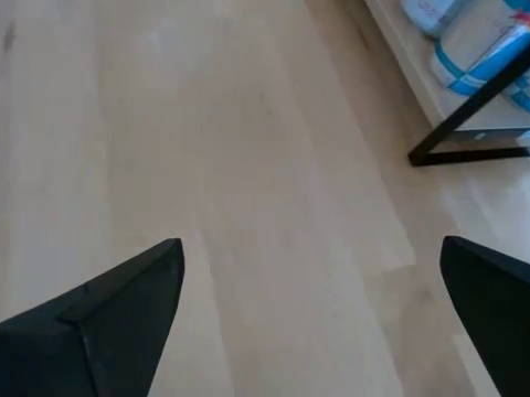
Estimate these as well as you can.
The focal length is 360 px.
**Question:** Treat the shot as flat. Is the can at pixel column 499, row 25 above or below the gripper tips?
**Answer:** In the shot, the can at pixel column 499, row 25 is above the gripper tips.

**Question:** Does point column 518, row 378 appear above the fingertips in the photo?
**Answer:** No.

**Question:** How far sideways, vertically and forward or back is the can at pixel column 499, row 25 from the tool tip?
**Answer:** Roughly 13.0 cm to the right, 7.8 cm up and 15.2 cm forward.

